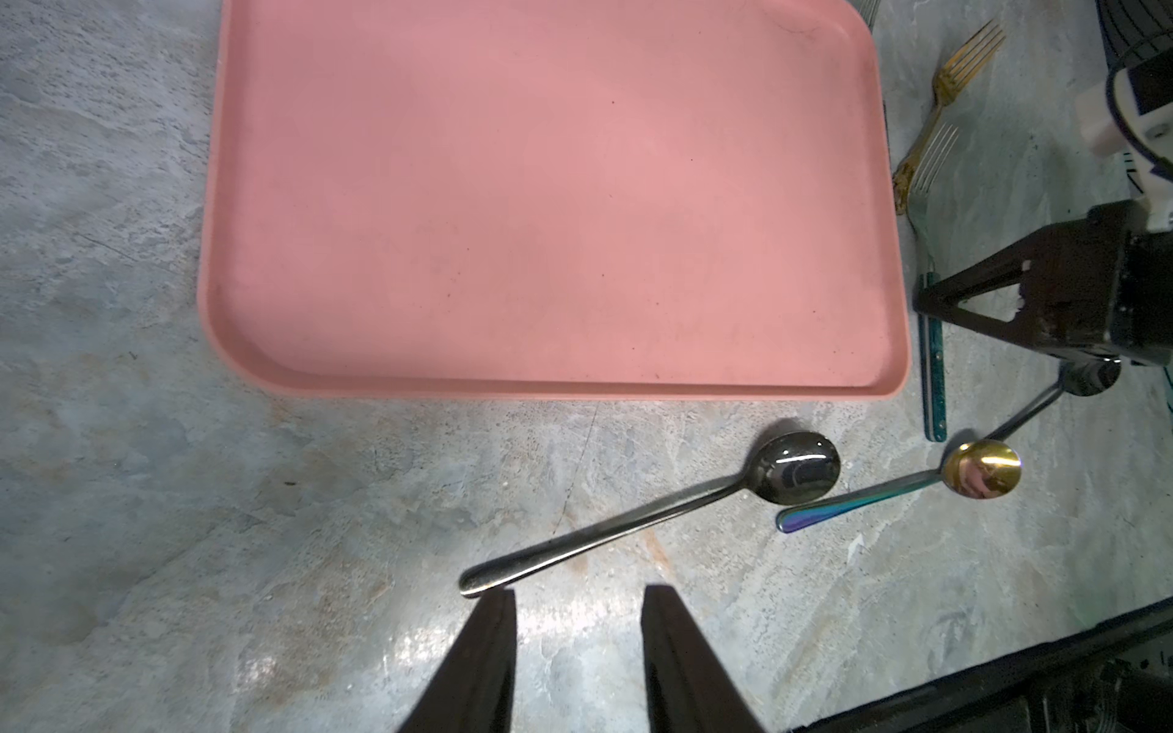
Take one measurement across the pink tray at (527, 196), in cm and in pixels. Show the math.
Actual span ≈ 38.9 cm
Opposite edges: (207, 199), (891, 199)
Span in the image = 891 - 207 = 684 px
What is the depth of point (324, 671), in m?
0.15
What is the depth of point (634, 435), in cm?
20.8
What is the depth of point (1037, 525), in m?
0.33
